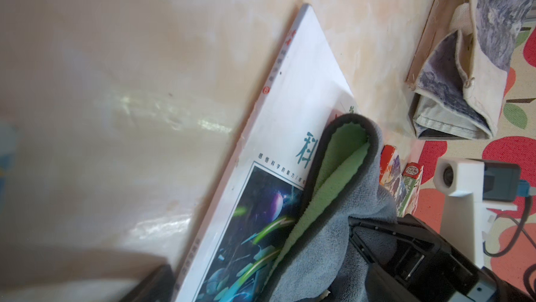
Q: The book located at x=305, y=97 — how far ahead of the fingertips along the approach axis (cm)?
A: about 7.3 centimetres
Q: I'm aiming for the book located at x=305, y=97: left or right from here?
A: right
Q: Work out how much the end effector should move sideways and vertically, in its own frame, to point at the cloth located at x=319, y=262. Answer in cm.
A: 3.9 centimetres to the right, then 4.8 centimetres down
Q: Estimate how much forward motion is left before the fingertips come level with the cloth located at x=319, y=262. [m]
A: about 0.042 metres
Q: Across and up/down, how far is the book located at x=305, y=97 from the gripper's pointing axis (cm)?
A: 2.4 centimetres to the right, then 6.3 centimetres up
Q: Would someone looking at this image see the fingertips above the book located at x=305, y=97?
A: no
